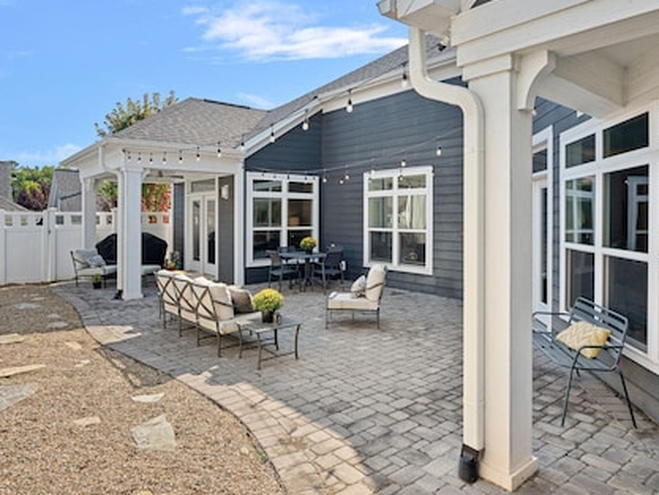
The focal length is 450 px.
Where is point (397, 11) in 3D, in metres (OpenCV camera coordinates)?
(0.43, -1.48, 2.67)

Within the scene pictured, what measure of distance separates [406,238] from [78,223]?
834 centimetres

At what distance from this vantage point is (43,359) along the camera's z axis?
17.6ft

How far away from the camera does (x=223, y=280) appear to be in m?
10.9

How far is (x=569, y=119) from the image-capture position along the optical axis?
16.1 feet

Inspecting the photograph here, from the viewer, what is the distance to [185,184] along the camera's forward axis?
12761 millimetres

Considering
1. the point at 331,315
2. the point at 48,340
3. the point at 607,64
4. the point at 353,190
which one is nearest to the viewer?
the point at 607,64

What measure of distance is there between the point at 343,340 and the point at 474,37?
4.28 m

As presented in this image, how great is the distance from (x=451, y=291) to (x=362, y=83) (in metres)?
4.79

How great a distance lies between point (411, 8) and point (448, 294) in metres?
6.76

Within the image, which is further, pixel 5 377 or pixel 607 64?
pixel 5 377

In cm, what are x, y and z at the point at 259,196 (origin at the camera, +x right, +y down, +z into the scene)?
(-157, -120, 1033)

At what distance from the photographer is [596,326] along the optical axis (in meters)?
4.05

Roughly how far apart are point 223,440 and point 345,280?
7.38 metres

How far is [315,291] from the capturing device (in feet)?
32.0

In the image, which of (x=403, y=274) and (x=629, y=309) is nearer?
(x=629, y=309)

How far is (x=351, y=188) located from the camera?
10540 millimetres

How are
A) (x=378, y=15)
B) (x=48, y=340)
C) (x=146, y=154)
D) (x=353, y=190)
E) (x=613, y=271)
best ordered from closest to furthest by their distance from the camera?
(x=378, y=15)
(x=613, y=271)
(x=48, y=340)
(x=146, y=154)
(x=353, y=190)

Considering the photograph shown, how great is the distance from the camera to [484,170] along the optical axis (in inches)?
99.1

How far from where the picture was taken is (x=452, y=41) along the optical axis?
105 inches

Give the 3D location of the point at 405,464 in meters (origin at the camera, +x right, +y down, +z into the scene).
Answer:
(0.49, 1.37, 2.93)

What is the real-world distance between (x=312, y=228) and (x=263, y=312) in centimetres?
592
